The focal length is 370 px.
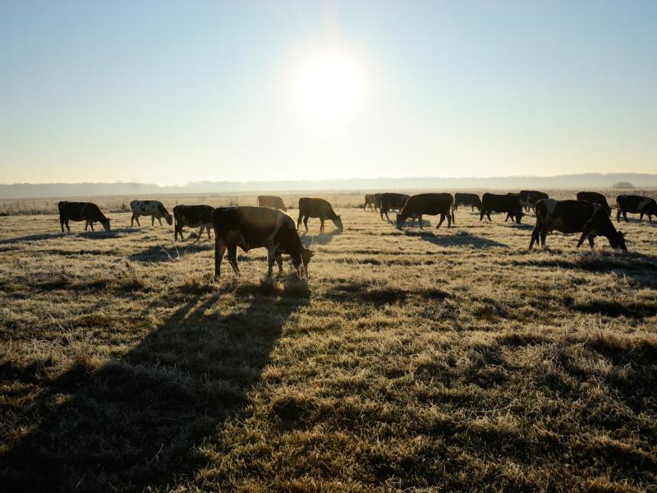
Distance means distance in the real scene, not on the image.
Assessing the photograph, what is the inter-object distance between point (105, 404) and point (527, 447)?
173 inches

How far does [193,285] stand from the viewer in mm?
9399

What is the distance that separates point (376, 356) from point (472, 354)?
4.54ft

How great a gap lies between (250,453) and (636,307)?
8.25 metres

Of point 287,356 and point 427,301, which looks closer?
point 287,356

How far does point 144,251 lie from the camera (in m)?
15.6

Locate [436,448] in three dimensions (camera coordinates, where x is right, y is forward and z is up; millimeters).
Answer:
(999, 3423, -1865)

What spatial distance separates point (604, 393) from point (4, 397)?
6889 millimetres

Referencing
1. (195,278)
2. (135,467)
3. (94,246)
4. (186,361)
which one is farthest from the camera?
(94,246)

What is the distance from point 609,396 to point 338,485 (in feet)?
11.0

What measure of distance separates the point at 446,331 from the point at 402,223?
17.8 metres

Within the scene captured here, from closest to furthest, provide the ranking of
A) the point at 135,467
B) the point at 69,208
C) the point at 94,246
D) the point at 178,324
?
the point at 135,467, the point at 178,324, the point at 94,246, the point at 69,208

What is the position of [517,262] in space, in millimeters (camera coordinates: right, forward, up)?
(6393, 12504, -546)

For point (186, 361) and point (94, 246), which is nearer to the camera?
point (186, 361)

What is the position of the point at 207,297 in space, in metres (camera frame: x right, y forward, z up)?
(-2.83, 8.65, -1.18)

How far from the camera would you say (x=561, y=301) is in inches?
322

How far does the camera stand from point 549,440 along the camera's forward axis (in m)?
3.55

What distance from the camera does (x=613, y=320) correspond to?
6.94 metres

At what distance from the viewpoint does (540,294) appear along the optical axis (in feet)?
28.3

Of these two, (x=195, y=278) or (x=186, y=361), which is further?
(x=195, y=278)

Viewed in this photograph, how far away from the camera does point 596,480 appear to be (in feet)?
9.82

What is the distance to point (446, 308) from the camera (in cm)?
770

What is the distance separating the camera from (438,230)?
22232 millimetres
